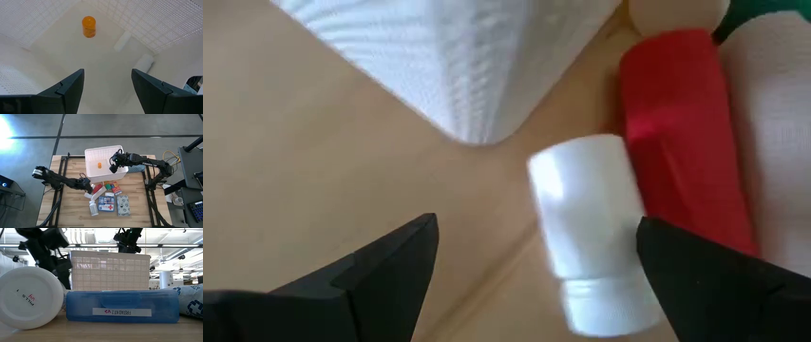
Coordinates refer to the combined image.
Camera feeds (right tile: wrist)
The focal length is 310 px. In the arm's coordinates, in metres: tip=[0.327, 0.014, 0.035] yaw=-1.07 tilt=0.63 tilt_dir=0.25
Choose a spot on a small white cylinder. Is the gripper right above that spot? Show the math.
Small white cylinder: pixel (593, 228)
Spot straight below the gripper: (519, 233)
Error right in the image ≈ 0.021 m
Error up in the image ≈ 0.001 m
Image right, in the arm's axes = (cos(yaw), sin(yaw)) = (cos(-1.07), sin(-1.07)) = (0.480, -0.877)
Image up, in the arm's axes = (-sin(yaw), cos(yaw)) = (0.877, 0.480)
Move = error right × image right + error up × image up = 0.021 × (0.480, -0.877) + 0.001 × (0.877, 0.480) = (0.011, -0.018) m
New position = tip + move = (0.327, 0.014) + (0.011, -0.018) = (0.338, -0.004) m
Distance to move = √(0.011² + (-0.018)²) = 0.021 m
Lined up (within 0.02 m)? 0.021 ≥ 0.02, so no
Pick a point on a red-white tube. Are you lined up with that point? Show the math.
Red-white tube: pixel (678, 133)
Spot straight below the gripper: (519, 233)
Error right in the image ≈ 0.060 m
Error up in the image ≈ 0.039 m
Image right, in the arm's axes = (cos(yaw), sin(yaw)) = (cos(-1.07), sin(-1.07)) = (0.480, -0.877)
Image up, in the arm's axes = (-sin(yaw), cos(yaw)) = (0.877, 0.480)
Move = error right × image right + error up × image up = 0.060 × (0.480, -0.877) + 0.039 × (0.877, 0.480) = (0.063, -0.034) m
New position = tip + move = (0.327, 0.014) + (0.063, -0.034) = (0.390, -0.020) m
Distance to move = √(0.063² + (-0.034)²) = 0.072 m
Lined up (within 0.02 m)? 0.072 ≥ 0.02, so no
